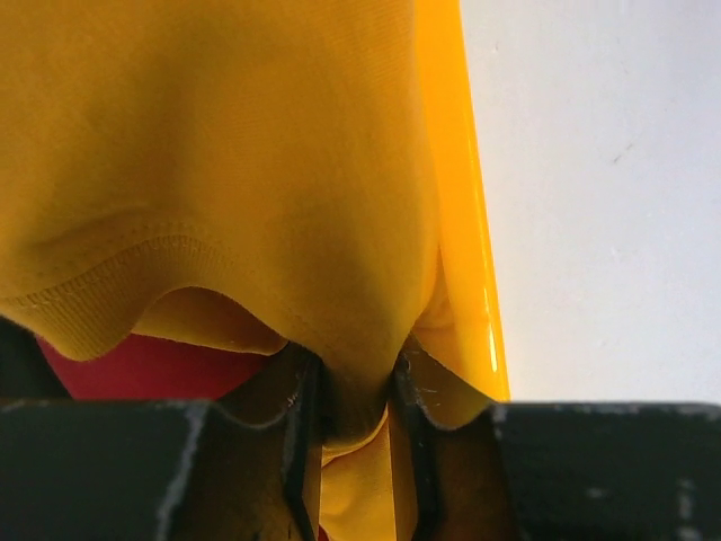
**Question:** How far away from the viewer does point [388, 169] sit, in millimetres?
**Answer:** 105 mm.

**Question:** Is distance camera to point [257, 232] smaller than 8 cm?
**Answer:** No.

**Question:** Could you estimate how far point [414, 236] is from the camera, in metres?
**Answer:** Point [414, 236] sits about 0.116 m away.

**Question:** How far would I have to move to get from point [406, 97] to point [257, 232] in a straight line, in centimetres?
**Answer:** Roughly 4.9 cm in a straight line.

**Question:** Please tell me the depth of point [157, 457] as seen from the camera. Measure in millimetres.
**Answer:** The depth is 33 mm.

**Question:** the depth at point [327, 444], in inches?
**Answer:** 4.8 in or so.

